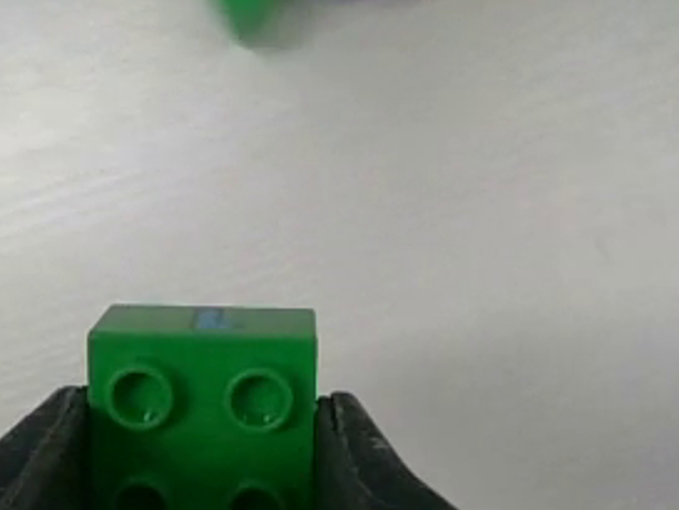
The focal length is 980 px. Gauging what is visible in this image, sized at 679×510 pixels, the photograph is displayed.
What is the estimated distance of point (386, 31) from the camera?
257 millimetres

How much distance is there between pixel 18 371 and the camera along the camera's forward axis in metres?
0.263

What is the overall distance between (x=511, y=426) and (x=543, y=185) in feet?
0.207

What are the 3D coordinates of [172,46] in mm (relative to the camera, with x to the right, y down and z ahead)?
(-45, -55, 258)

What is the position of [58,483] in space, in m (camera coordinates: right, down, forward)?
(-0.033, 0.027, 0.111)

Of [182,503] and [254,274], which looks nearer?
[182,503]

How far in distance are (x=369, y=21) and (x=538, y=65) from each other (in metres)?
0.044

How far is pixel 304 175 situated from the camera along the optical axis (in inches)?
10.19

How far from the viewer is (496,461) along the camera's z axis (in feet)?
0.854

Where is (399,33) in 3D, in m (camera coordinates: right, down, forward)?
(0.015, -0.057, 0.257)

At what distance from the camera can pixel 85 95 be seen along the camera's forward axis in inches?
10.21

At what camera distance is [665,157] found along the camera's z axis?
257 mm

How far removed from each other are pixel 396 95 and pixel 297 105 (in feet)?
0.085

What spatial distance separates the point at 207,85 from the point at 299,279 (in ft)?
0.187

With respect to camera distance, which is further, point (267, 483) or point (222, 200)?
point (222, 200)

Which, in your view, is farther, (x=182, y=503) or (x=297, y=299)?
(x=297, y=299)

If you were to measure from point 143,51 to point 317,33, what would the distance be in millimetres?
46

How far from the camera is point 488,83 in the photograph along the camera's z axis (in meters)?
0.257

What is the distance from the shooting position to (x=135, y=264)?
0.855ft

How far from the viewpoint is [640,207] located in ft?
0.844

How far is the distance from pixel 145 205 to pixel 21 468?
0.526 feet
